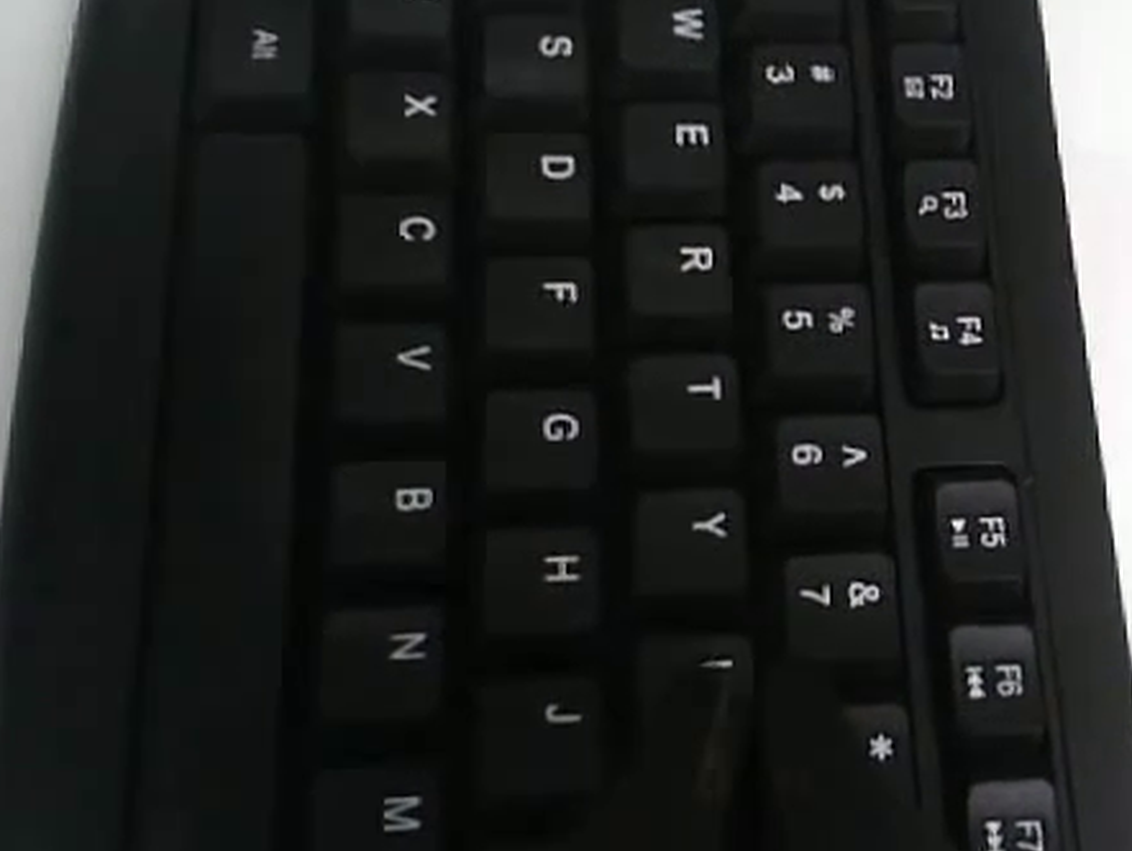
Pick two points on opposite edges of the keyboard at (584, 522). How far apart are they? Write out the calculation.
Physical size ≈ 14.5 cm
Edges: (3, 522), (1107, 522)
Size in the image = 1107 − 3 = 1104 px
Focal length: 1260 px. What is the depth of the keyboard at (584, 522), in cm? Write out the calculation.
Distance = focal length × physical size / size in the image = 1260 × 14.5 / 1104 = 16.5 cm
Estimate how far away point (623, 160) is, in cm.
17.8
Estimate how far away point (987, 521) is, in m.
0.17
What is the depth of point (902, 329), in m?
0.18
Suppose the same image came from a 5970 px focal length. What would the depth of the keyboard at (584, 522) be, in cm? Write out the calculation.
Distance = focal length × physical size / size in the image = 5970 × 14.5 / 1104 = 78.4 cm
